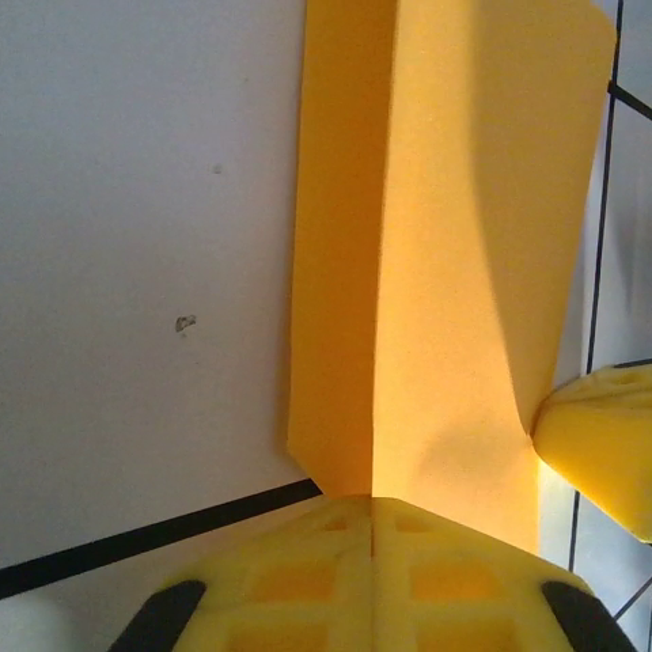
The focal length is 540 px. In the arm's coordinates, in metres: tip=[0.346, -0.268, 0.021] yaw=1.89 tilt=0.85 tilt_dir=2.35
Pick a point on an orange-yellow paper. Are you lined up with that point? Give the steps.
Orange-yellow paper: at (450, 112)
Where the gripper would land if lowered vertically: (326, 505)
Offset right in the picture ~ 0.029 m
Offset up in the picture ~ 0.076 m
Picture right, in the arm's axes = (cos(yaw), sin(yaw)) = (cos(1.89), sin(1.89)) = (-0.314, 0.949)
Picture up, in the arm's axes = (-sin(yaw), cos(yaw)) = (-0.949, -0.314)
Move = offset right * picture right + offset up * picture up = 0.029 * (-0.314, 0.949) + 0.076 * (-0.949, -0.314) = (-0.081, 0.004) m
Goal = tip + move = (0.346, -0.268) + (-0.081, 0.004) = (0.265, -0.264) m
Length of the move = sqrt((-0.081)**2 + 0.004**2) = 0.081 m
Lined up (within 0.02 m)? 0.081 >= 0.02, so no
